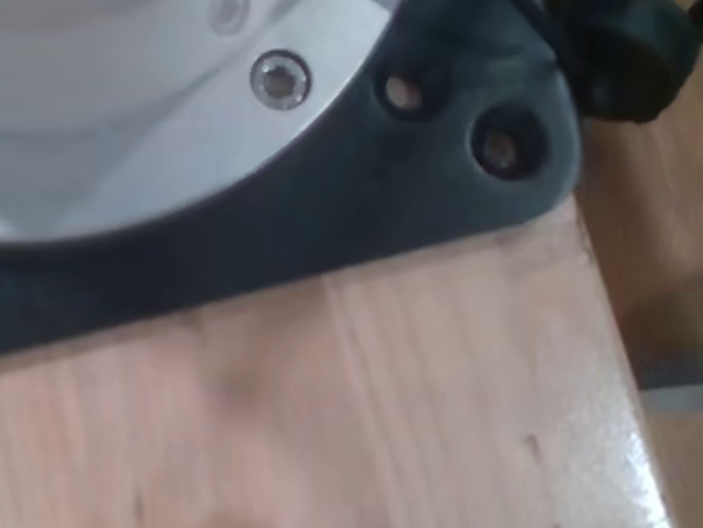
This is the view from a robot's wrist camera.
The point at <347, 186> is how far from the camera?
18.2 cm
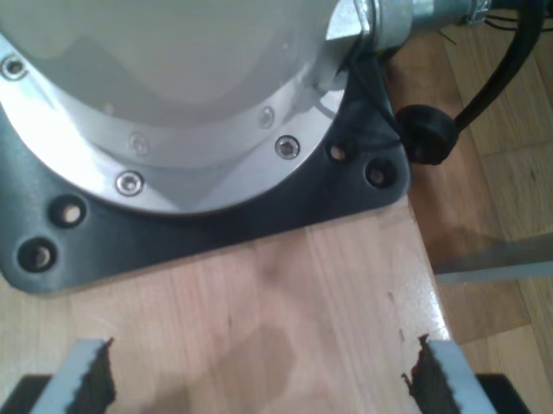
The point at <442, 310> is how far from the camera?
19.9 cm
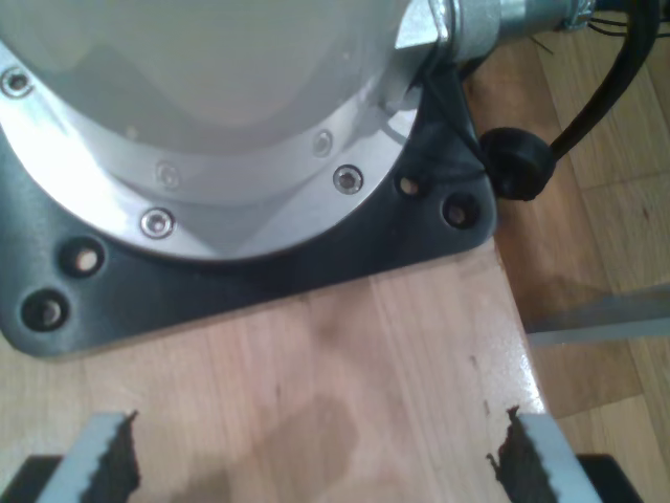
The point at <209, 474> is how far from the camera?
18.0 cm
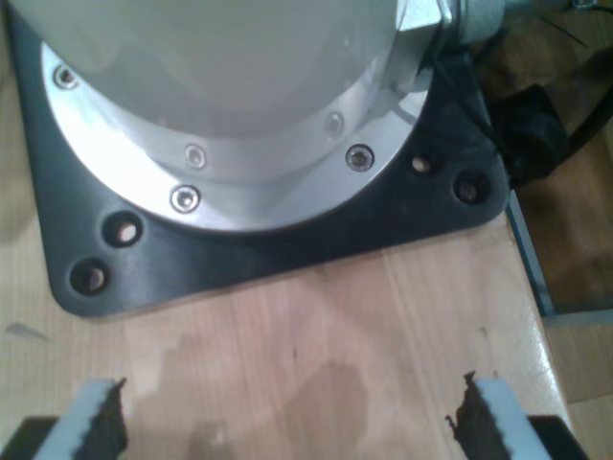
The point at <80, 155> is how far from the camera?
17.5 cm
